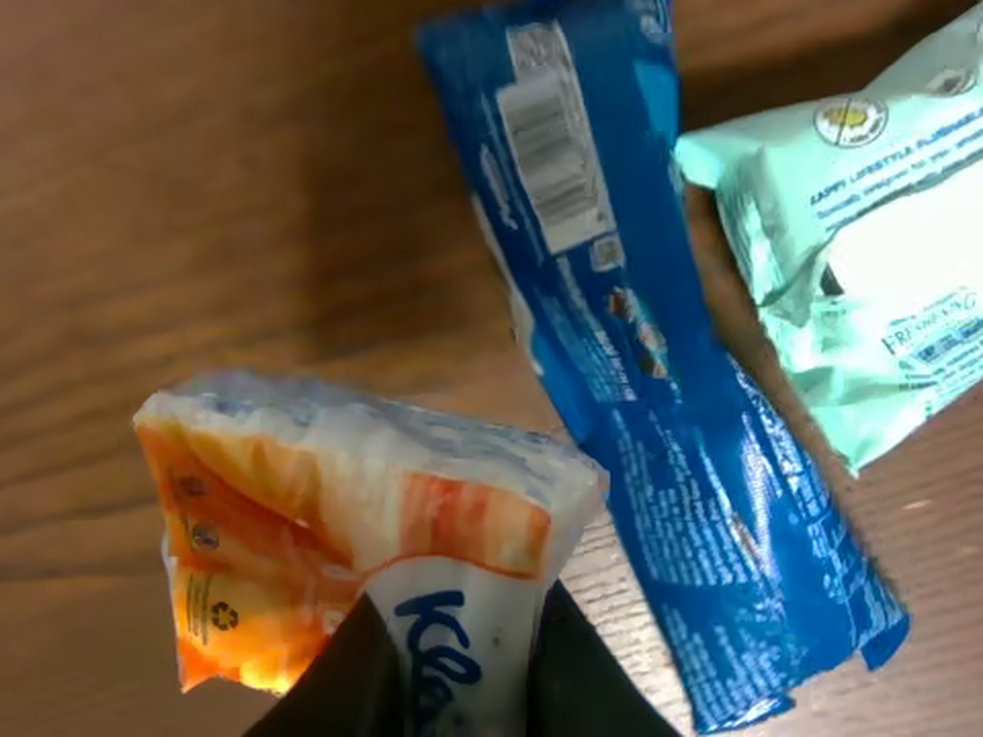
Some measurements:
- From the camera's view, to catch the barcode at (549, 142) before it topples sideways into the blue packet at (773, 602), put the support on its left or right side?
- right
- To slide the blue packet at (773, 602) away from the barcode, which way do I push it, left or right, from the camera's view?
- right
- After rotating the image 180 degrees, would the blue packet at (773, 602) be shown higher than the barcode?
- yes
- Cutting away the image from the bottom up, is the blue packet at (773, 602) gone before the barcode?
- yes
